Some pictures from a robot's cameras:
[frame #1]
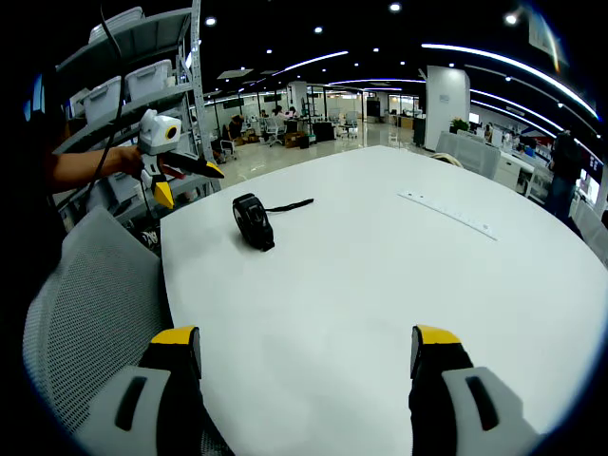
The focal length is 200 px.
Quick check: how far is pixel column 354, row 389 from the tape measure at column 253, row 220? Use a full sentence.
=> Measured in 3D, the distance from pixel column 354, row 389 to the tape measure at column 253, row 220 is 28.6 cm.
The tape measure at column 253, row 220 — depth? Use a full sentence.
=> The estimated depth of the tape measure at column 253, row 220 from the camera is 32.9 cm.
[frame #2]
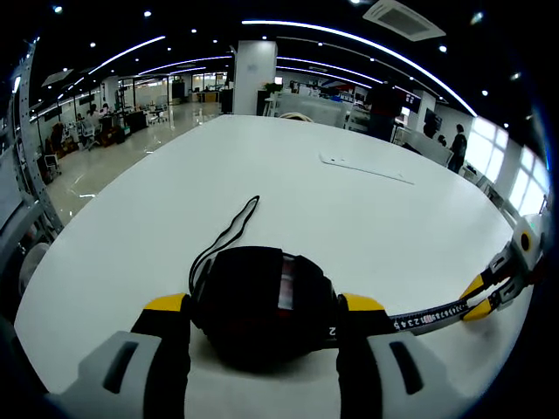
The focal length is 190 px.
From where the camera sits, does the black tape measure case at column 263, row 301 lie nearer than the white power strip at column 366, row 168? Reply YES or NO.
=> YES.
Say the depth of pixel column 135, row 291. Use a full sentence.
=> Along the camera's viewing axis, pixel column 135, row 291 is 12.9 cm out.
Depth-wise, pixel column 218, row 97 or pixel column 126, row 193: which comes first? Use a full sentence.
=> Pixel column 218, row 97 and pixel column 126, row 193 differ in depth, and the closer of them is pixel column 126, row 193.
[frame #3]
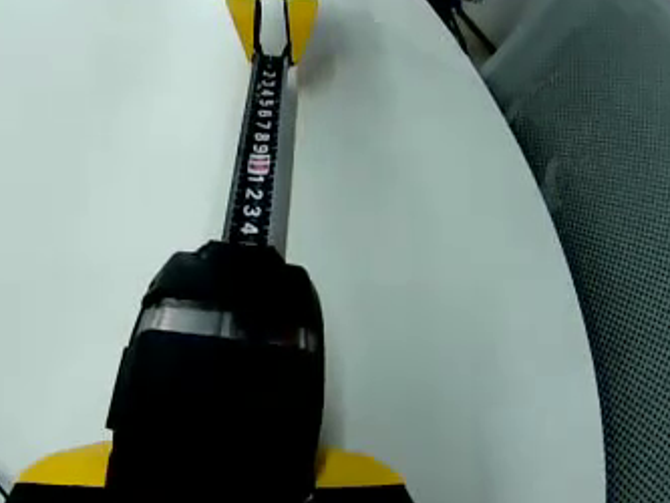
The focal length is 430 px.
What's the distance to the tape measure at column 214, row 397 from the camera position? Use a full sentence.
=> The distance from the camera to the tape measure at column 214, row 397 is 7.4 cm.
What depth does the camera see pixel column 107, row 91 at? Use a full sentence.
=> The camera depth at pixel column 107, row 91 is 24.3 cm.
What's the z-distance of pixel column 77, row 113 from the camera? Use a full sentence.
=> Pixel column 77, row 113 is at a depth of 22.4 cm.
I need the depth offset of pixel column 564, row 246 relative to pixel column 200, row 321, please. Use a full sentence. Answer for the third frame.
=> Pixel column 564, row 246 is more remote from the camera than pixel column 200, row 321 by 21.9 cm.
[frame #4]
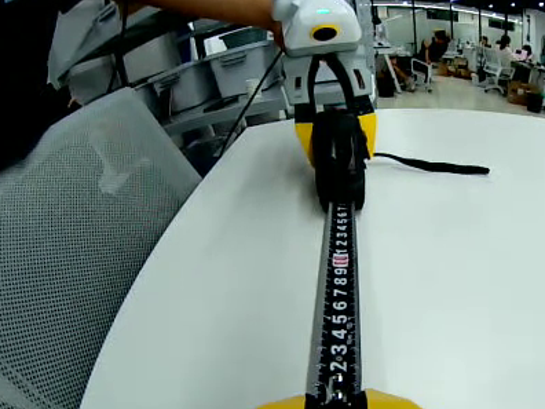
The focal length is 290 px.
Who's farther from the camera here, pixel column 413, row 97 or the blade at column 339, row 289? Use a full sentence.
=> Given pixel column 413, row 97 and the blade at column 339, row 289, the farther one from the lens is pixel column 413, row 97.
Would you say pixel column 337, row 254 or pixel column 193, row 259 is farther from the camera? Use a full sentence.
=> Ranking pixel column 337, row 254 and pixel column 193, row 259 by depth, the farther comes out as pixel column 193, row 259.
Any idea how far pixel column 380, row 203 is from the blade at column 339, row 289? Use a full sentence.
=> As the crow flies, pixel column 380, row 203 to the blade at column 339, row 289 is 12.7 cm.
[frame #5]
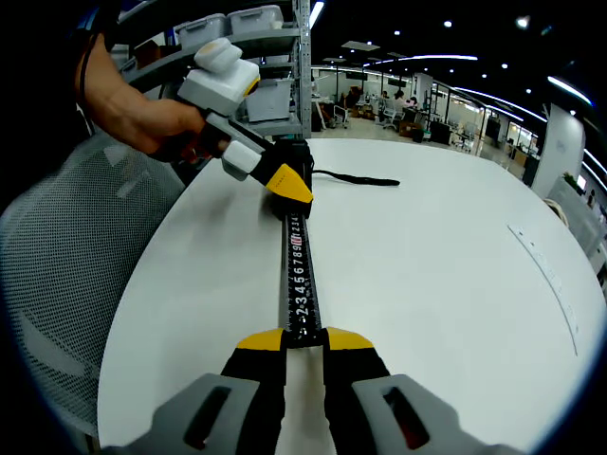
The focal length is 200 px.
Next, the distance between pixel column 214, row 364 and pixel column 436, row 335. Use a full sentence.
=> A straight line from pixel column 214, row 364 to pixel column 436, row 335 would be 16.8 cm long.
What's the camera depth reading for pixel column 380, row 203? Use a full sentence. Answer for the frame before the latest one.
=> Pixel column 380, row 203 is at a depth of 26.4 cm.
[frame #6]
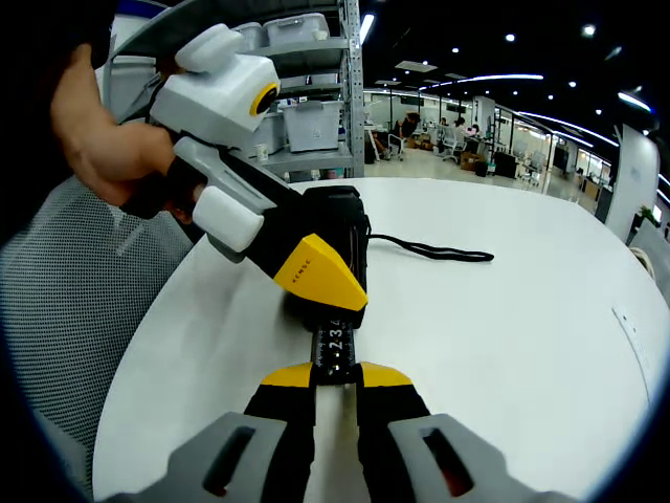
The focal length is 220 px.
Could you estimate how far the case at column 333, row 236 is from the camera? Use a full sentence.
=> The camera sees the case at column 333, row 236 at a depth of 13.6 cm.
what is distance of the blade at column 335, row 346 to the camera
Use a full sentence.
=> The blade at column 335, row 346 has a depth from the camera of 12.2 cm.
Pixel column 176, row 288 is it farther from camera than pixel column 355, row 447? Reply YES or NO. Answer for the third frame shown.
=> NO.
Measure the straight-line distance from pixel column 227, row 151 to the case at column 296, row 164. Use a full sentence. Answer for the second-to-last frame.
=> The real-world distance between pixel column 227, row 151 and the case at column 296, row 164 is approximately 8.1 cm.
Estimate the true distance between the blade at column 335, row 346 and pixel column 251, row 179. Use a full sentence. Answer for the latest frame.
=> As the crow flies, the blade at column 335, row 346 to pixel column 251, row 179 is 11.6 cm.
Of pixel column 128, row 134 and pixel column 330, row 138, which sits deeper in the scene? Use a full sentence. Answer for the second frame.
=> Of the two, pixel column 128, row 134 and pixel column 330, row 138, the farther is pixel column 128, row 134.
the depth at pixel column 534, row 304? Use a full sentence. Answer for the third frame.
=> The camera sees pixel column 534, row 304 at a depth of 22.0 cm.
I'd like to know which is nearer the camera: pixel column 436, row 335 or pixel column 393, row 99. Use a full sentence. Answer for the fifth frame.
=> When pixel column 436, row 335 and pixel column 393, row 99 are compared by distance to the camera, the closer is pixel column 436, row 335.
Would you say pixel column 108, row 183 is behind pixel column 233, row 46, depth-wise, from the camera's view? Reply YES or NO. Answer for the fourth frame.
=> NO.
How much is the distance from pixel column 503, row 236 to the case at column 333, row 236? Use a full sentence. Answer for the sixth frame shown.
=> The direct distance between pixel column 503, row 236 and the case at column 333, row 236 works out to 26.0 cm.
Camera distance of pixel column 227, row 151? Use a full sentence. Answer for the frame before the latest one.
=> From where the picture was taken, pixel column 227, row 151 is about 16.2 cm away.
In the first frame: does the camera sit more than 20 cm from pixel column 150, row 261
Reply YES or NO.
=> YES.
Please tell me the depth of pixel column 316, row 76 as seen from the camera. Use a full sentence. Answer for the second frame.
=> The distance from the camera to pixel column 316, row 76 comes out to 460.4 cm.
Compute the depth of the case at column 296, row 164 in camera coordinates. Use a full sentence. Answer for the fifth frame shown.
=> The z-distance from the camera to the case at column 296, row 164 is 21.5 cm.
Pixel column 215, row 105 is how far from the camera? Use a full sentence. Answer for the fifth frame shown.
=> Looking through the camera, pixel column 215, row 105 is about 15.5 cm away.
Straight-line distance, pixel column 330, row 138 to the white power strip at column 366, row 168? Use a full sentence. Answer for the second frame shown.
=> Between pixel column 330, row 138 and the white power strip at column 366, row 168, the distance is 27.4 cm.
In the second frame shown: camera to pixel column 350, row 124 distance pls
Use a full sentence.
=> The camera is separated from pixel column 350, row 124 by 260.5 cm.
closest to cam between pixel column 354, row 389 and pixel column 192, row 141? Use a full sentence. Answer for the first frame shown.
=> Looking at pixel column 354, row 389 and pixel column 192, row 141, the camera sits closer to pixel column 354, row 389.
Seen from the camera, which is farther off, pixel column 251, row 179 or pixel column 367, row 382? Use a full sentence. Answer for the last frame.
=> Seen from the camera, of pixel column 251, row 179 and pixel column 367, row 382 the further one is pixel column 251, row 179.
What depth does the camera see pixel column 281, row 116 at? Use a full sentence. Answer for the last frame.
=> Pixel column 281, row 116 has a depth from the camera of 100.5 cm.
